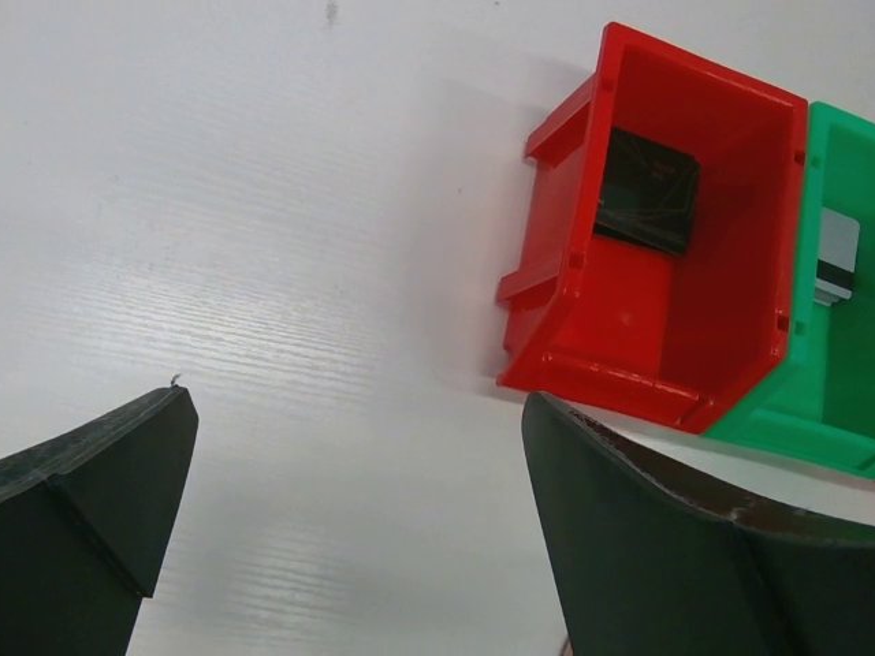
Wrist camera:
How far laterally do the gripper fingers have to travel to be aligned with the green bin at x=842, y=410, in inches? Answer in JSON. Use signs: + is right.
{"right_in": 11.6}
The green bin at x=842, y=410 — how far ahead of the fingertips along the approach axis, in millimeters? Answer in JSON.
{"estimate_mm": 114}
